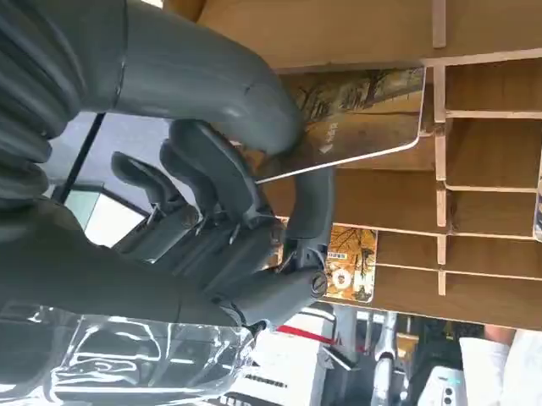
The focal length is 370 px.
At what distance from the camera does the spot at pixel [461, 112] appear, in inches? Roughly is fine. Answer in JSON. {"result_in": 5}
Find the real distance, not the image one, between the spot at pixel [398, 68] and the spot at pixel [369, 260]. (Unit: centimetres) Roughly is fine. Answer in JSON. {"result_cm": 10}
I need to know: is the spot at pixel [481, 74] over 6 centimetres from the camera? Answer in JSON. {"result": true}
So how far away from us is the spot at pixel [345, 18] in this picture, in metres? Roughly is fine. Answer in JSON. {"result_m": 0.13}
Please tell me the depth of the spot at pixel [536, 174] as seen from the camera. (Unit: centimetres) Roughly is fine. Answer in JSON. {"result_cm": 12}
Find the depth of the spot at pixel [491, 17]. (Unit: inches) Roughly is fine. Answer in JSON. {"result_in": 4}
